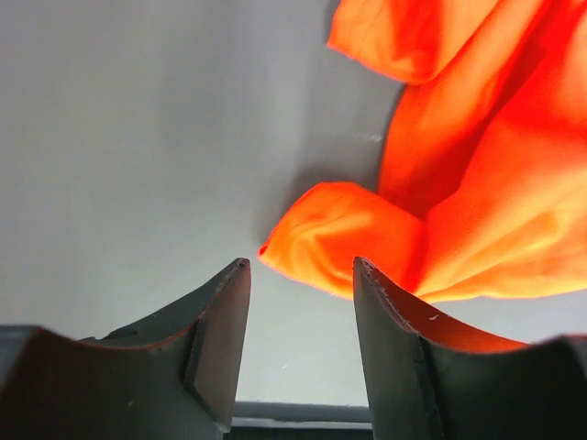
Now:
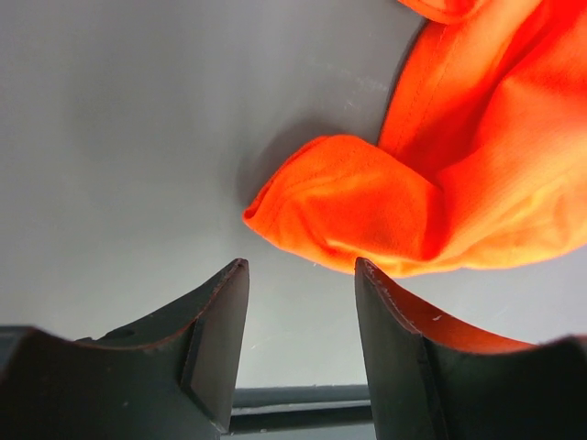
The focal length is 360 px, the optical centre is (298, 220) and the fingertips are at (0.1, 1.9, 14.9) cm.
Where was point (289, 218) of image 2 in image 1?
[299, 253]
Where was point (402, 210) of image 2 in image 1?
[393, 245]
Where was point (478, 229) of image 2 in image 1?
[454, 265]
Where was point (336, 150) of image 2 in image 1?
[334, 194]
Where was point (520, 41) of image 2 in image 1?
[503, 87]
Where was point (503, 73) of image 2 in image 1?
[491, 116]
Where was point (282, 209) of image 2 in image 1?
[292, 246]
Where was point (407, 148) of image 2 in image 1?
[401, 190]
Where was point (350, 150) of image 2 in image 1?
[346, 194]
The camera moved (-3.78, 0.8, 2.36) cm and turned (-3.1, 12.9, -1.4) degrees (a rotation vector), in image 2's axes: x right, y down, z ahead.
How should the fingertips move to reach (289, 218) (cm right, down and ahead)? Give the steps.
Match in image 1: (299, 253)
Lens distortion: small
Corrected for the turn = (299, 253) rotated by (3.1, -12.9, 1.4) degrees = (216, 233)
Disparity in x = 216 - 289 = -73 px
Pixels from centre = 216 - 298 = -82 px
Depth = (focal length * move right - pixels from centre * move ahead) / disparity = (360 * (-3.78) - (-82) * 2.36) / (-73) = (-1360.8 - (-193.52)) / (-73) = -1167.28 / (-73) = 16.0 cm
Right of the camera = (x - centre x) * depth / focal length = (289 - 298) * 16.0 / 360 = -0.4 cm
Down from the camera = (y - centre y) * depth / focal length = (218 - 220) * 16.0 / 360 = -0.1 cm
Offset = (right, down, depth) - fingertips = (-0.4, -0.1, 16.0) - (0.1, 1.9, 14.9) = (-0.5, -2.0, 1.1) cm
Would closing now pinch that exact spot? no
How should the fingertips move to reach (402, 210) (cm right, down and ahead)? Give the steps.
Match in image 1: (393, 245)
Lens distortion: small
Corrected for the turn = (393, 245) rotated by (3.1, -12.9, 1.4) degrees = (309, 226)
Disparity in x = 309 - 402 = -93 px
Pixels from centre = 309 - 298 = 11 px
Depth = (focal length * move right - pixels from centre * move ahead) / disparity = (360 * (-3.78) - 11 * 2.36) / (-93) = (-1360.8 - 25.96) / (-93) = -1386.76 / (-93) = 14.9 cm
Right of the camera = (x - centre x) * depth / focal length = (402 - 298) * 14.9 / 360 = 4.3 cm
Down from the camera = (y - centre y) * depth / focal length = (210 - 220) * 14.9 / 360 = -0.4 cm
Offset = (right, down, depth) - fingertips = (4.3, -0.4, 14.9) - (0.1, 1.9, 14.9) = (4.2, -2.3, 0.0) cm
Would closing now pinch that exact spot? no
